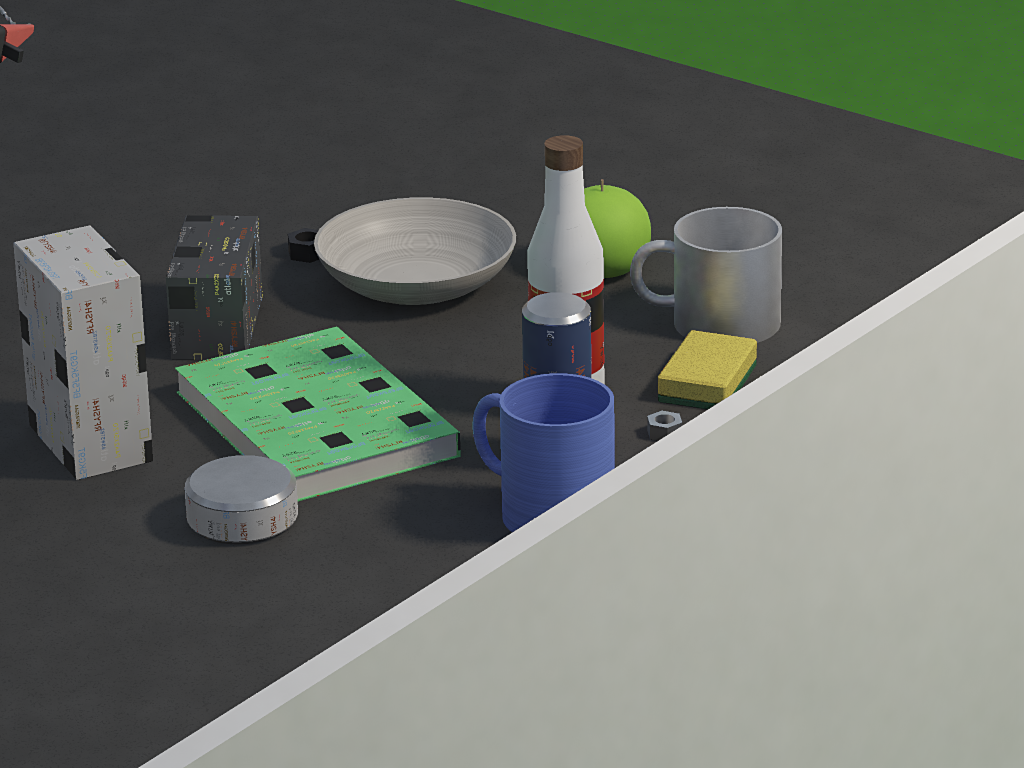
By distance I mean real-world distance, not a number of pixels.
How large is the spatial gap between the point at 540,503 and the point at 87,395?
370mm

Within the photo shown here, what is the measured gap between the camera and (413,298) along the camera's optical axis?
314.9 cm

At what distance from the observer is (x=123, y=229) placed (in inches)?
131.46

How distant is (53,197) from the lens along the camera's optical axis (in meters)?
3.404

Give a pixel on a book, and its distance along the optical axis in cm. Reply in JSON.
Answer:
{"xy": [318, 411], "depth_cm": 297.2}

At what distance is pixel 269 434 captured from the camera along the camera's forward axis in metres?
2.939

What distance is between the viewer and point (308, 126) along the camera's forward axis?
11.605ft

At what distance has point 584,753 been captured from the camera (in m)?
2.421

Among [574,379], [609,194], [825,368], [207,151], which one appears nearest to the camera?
[825,368]

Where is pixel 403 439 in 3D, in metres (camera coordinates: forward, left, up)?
(2.927, 0.085, -0.043)

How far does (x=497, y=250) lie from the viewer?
3.233 metres

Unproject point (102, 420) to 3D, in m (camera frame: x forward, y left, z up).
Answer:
(2.913, 0.319, -0.028)

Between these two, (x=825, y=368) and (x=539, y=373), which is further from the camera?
(x=539, y=373)

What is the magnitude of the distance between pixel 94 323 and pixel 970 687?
723 millimetres

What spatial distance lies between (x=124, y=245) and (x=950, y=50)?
7.757 ft

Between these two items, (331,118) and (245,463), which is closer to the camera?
(245,463)

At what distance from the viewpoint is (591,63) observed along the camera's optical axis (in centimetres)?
366.2

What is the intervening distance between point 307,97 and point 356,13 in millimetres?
220

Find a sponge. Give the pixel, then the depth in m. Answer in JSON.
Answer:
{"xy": [706, 369], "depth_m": 3.020}
